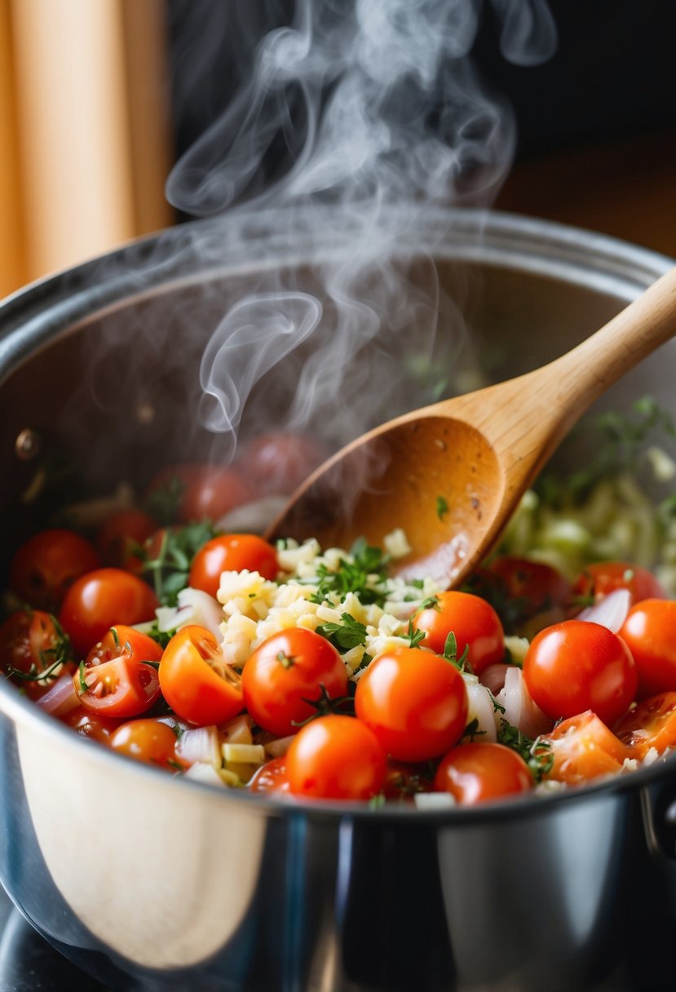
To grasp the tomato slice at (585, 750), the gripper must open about 19 mm.
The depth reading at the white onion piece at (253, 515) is 533 mm.
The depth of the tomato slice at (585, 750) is 396 mm.
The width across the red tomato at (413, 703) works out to 29 mm.
